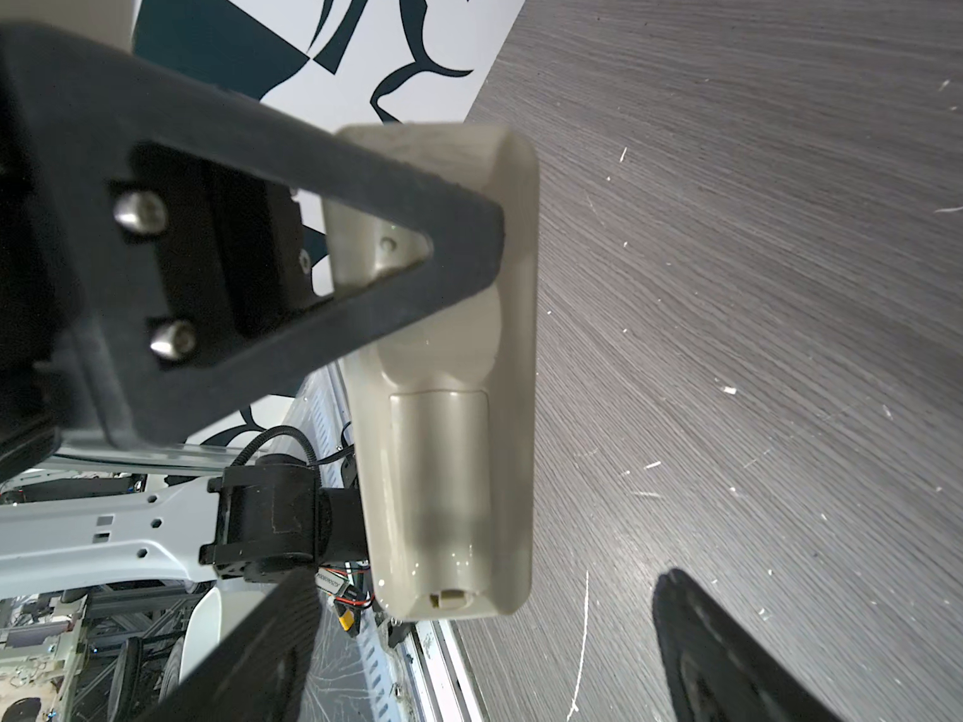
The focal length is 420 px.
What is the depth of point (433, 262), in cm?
8.4
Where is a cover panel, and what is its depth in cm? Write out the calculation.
Location: (440, 476)
Edges: (343, 372), (535, 372)
Span in pixels = 535 - 343 = 192 px
Physical span ≈ 4.7 cm
Distance from the camera = focal length * physical span / span in pixels = 420 * 4.7 / 192 = 10.3 cm
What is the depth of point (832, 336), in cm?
19.8
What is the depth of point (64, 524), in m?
0.284
